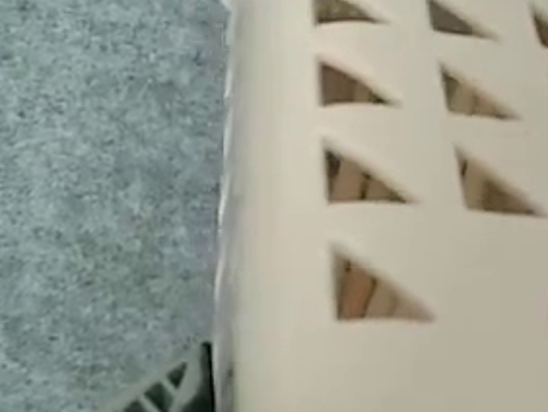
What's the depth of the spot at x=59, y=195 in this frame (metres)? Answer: 0.225
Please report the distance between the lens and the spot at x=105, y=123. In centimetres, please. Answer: 22.7
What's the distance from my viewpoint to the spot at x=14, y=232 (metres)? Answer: 0.224
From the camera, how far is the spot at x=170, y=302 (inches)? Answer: 8.9
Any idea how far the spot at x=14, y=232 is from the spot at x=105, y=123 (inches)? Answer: 1.4
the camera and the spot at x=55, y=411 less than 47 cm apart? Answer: Yes.
